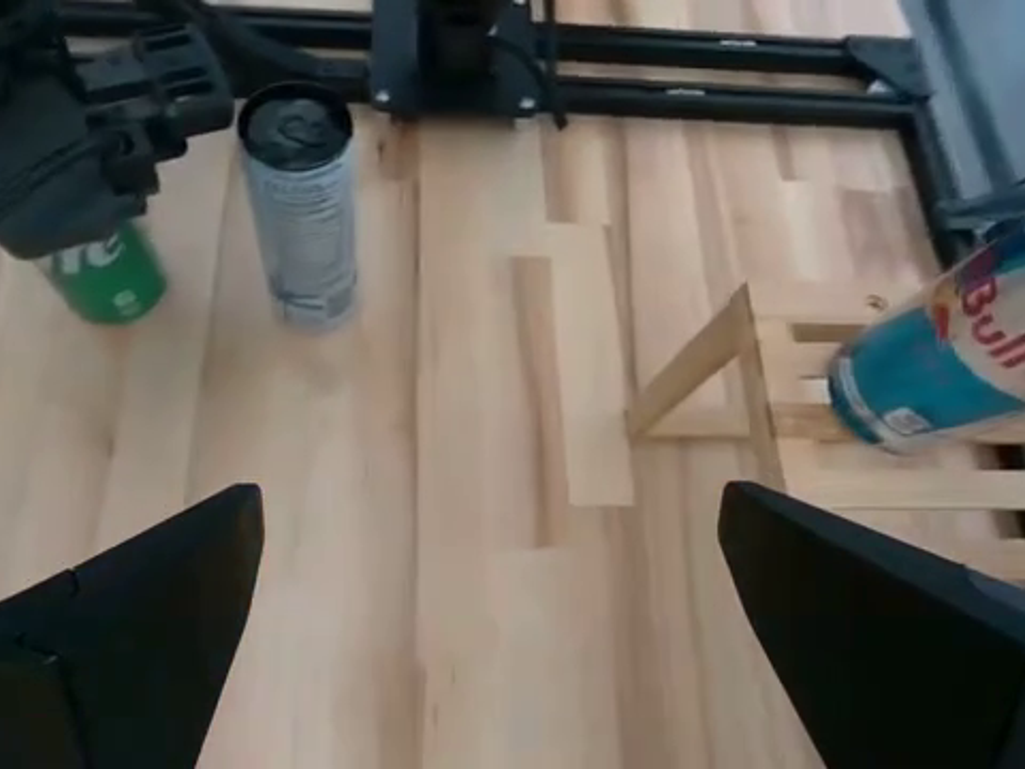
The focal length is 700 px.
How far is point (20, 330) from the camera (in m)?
0.443
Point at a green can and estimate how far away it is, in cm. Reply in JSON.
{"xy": [105, 274], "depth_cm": 39.2}
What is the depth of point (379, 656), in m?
0.389
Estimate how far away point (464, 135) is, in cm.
52.4
